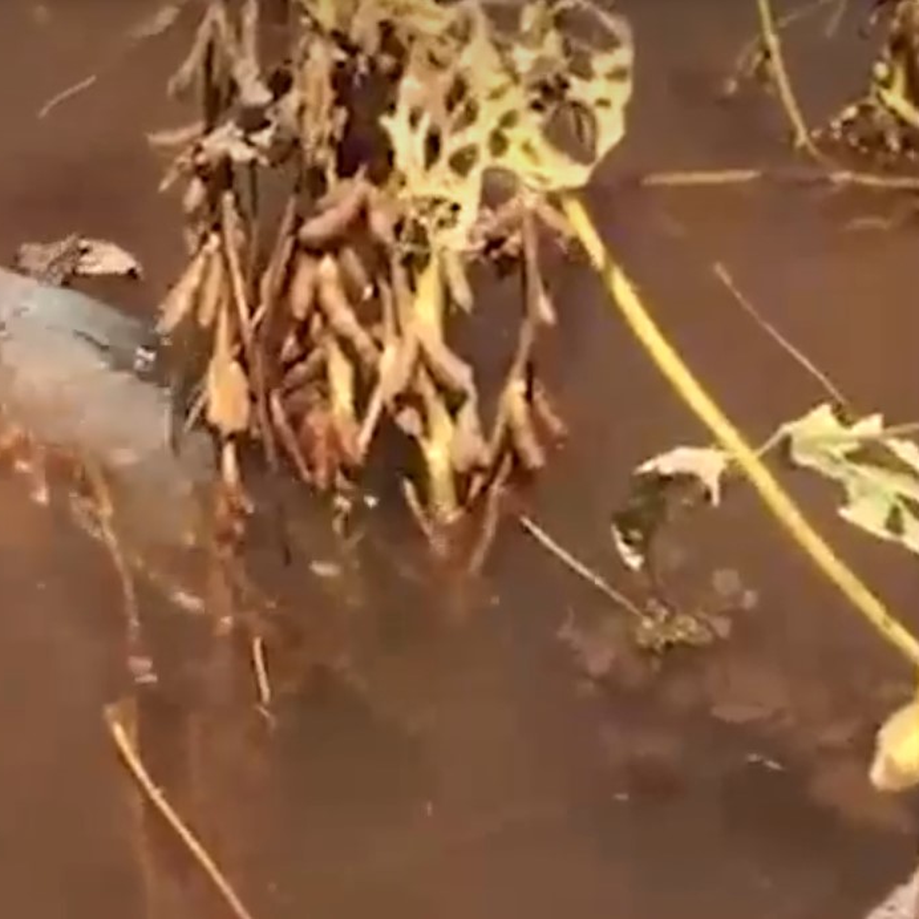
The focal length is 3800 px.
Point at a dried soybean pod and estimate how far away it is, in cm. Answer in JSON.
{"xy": [341, 311], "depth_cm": 162.5}
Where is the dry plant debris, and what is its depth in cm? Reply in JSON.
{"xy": [76, 259], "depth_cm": 168.6}
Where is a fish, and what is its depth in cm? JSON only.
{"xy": [11, 364], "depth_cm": 167.8}
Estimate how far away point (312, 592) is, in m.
1.632
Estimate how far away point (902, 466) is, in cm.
157.8
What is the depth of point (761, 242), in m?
1.688
